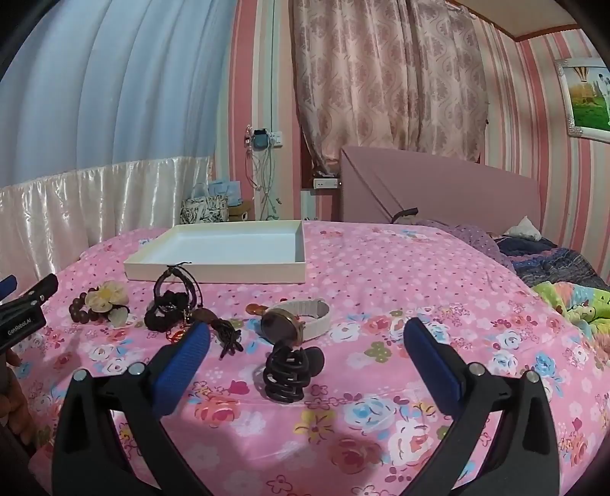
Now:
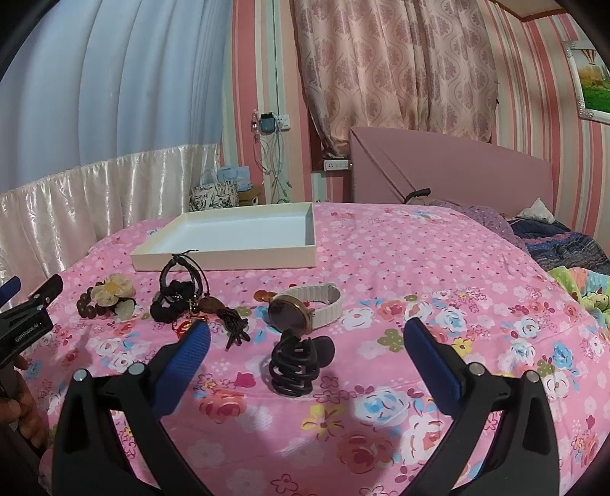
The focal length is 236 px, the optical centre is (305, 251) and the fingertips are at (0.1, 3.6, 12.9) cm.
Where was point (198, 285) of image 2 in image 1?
[192, 297]
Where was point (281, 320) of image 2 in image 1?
[273, 332]
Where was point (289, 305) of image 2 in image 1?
[280, 317]
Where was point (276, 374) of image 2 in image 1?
[269, 381]
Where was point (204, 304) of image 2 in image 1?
[198, 315]
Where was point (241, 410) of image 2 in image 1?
[235, 415]
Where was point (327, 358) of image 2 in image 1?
[318, 367]
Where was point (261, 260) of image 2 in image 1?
[251, 275]
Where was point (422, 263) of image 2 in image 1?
[407, 281]
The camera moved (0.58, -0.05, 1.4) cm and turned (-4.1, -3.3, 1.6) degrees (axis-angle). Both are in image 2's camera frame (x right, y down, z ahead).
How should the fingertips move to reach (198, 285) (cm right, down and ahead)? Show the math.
Same point in image 1: (192, 297)
Lens distortion: too large to triangulate
Depth: about 26.6 cm
Right of the camera: about -13.1 cm
Down from the camera: about 4.3 cm
From the fingertips = (right, down, depth) - fingertips = (-13.1, 4.3, 26.6) - (0.1, 3.6, 12.9) = (-13.2, 0.7, 13.7) cm
If I closed now, would that point be between the fingertips? no
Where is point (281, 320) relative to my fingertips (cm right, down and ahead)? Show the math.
Same point in image 1: (273, 332)
Lens distortion: small
Without the rotation = (273, 332) rotated by (4.1, 3.3, -1.6) degrees = (289, 314)
Disparity in x = 289 - 281 = 8 px, too small to triangulate
Depth: about 22.0 cm
Right of the camera: about -2.3 cm
Down from the camera: about 6.7 cm
From the fingertips = (right, down, depth) - fingertips = (-2.3, 6.7, 22.0) - (0.1, 3.6, 12.9) = (-2.4, 3.1, 9.1) cm
If I closed now, would that point be between the fingertips? no
